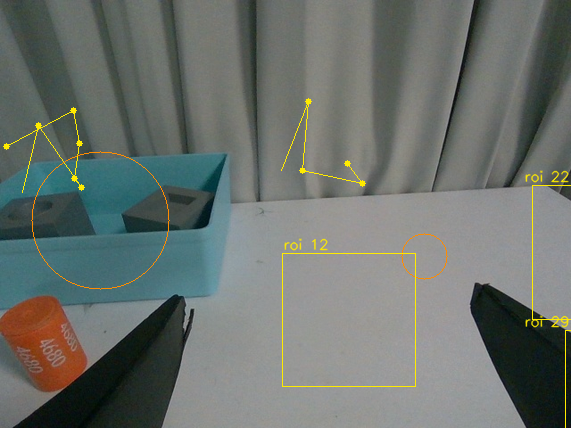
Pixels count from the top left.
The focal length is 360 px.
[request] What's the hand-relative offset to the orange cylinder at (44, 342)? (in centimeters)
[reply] left by 22.1 / down by 18.0 / forward by 13.6
